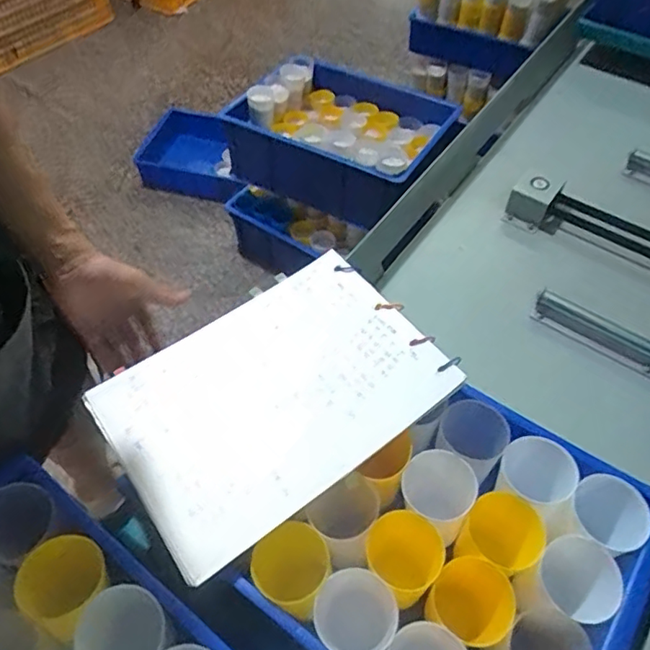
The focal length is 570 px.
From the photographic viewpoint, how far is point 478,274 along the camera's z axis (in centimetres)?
85.8

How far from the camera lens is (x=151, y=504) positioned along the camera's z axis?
480 mm

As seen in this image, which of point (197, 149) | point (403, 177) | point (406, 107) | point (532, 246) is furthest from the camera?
point (197, 149)

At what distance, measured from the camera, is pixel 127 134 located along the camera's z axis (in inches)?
70.82

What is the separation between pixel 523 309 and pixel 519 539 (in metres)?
0.391

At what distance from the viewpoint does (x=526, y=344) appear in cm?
80.9

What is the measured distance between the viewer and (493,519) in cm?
49.8

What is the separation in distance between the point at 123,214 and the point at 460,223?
112.4 cm

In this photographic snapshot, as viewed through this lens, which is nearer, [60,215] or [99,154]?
[60,215]

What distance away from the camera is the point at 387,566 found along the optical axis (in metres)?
0.493

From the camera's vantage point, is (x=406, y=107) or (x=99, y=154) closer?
(x=406, y=107)

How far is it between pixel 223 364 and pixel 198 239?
3.620ft

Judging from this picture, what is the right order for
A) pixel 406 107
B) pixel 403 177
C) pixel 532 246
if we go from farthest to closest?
pixel 406 107 > pixel 403 177 > pixel 532 246

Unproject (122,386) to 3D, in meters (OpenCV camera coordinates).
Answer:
(-0.188, 0.057, 0.529)

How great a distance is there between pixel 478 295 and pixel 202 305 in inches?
32.88

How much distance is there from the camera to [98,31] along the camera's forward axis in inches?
79.50

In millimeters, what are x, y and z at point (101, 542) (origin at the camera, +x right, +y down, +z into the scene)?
(-179, 174, 454)

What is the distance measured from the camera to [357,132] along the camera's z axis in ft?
4.044

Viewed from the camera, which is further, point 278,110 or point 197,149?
point 197,149

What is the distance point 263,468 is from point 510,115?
2.936 ft

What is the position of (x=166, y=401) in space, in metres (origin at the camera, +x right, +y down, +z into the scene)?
(-0.148, 0.071, 0.529)

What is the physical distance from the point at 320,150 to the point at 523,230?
20.75 inches

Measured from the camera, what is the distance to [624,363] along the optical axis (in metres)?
0.737
